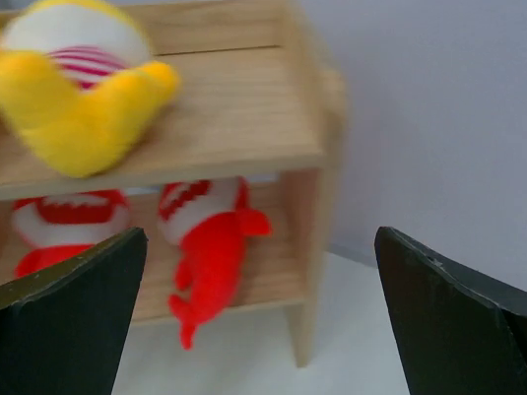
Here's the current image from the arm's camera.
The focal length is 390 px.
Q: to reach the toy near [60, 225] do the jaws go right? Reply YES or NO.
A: NO
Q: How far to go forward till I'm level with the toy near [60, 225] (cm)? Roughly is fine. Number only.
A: 15
